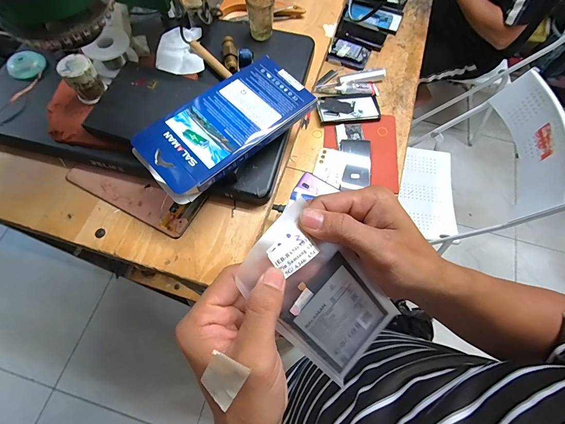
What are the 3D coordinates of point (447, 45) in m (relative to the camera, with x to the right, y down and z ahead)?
(0.637, -0.641, 1.173)

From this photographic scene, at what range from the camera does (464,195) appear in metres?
1.506

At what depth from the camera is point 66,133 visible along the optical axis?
34.1 centimetres

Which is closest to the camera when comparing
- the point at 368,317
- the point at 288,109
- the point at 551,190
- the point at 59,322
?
the point at 368,317

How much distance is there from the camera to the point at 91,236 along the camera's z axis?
12.70 inches

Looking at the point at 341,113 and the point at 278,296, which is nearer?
the point at 278,296

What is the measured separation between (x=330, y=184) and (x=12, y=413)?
1.490 metres

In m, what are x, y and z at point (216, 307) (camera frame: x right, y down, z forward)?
(-0.043, 0.063, 0.199)

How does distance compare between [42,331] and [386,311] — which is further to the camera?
[42,331]

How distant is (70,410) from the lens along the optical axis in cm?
117.8

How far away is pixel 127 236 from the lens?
0.325 m

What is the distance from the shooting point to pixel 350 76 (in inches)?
34.39

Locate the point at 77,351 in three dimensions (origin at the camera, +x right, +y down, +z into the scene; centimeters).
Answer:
(-85.6, 58.2, 127.4)

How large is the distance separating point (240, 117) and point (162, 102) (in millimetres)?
97

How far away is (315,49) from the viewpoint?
432 mm

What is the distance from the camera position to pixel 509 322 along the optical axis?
0.265 m

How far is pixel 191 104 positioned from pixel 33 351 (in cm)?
147.9

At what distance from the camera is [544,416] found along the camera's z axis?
0.190m

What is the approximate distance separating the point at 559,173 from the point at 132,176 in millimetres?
898

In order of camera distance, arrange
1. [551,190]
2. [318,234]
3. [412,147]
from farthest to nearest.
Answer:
[412,147], [551,190], [318,234]

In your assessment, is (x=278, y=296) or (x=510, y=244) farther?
(x=510, y=244)

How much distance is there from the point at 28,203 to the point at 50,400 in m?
1.286

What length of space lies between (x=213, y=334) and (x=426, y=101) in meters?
1.743
